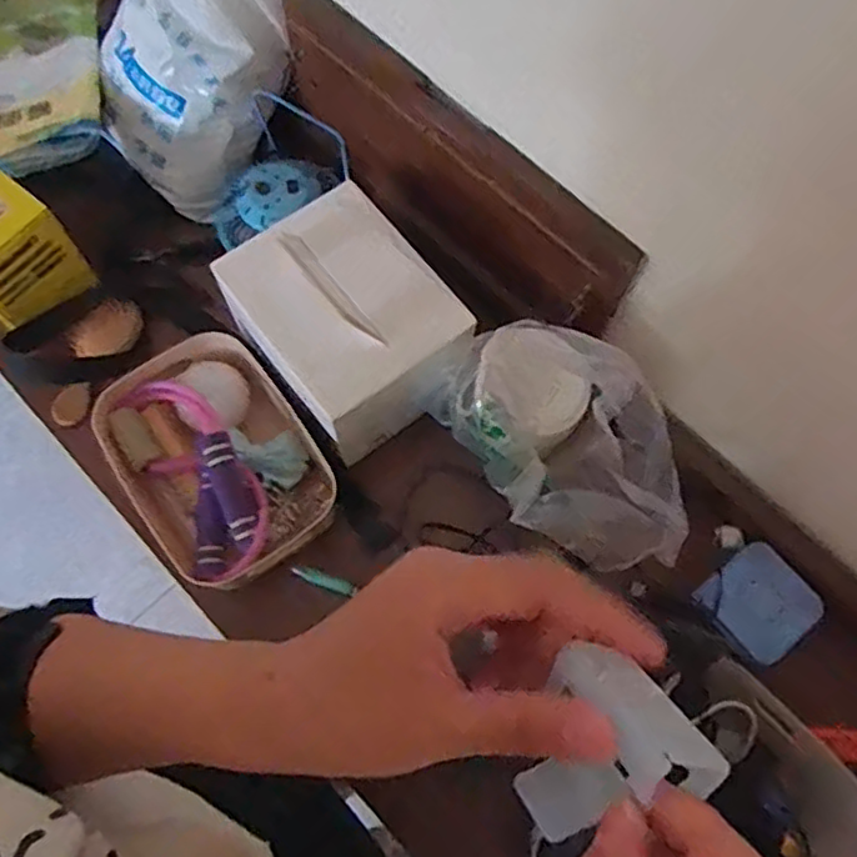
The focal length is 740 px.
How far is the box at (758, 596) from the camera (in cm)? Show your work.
Edges: (722, 566), (797, 644)
True size ≈ 9.2 cm
Apparent size = √((797 - 722)² + (644 - 566)²) = 108 px
Distance from the camera = focal length · true size / apparent size = 740 · 9.2 / 108 = 63.0 cm
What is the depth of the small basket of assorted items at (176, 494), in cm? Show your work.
Edges: (151, 358), (283, 562)
True size ≈ 20.8 cm
Apparent size = √((283 - 151)² + (562 - 358)²) = 243 px
Distance from the camera = focal length · true size / apparent size = 740 · 20.8 / 243 = 63.3 cm
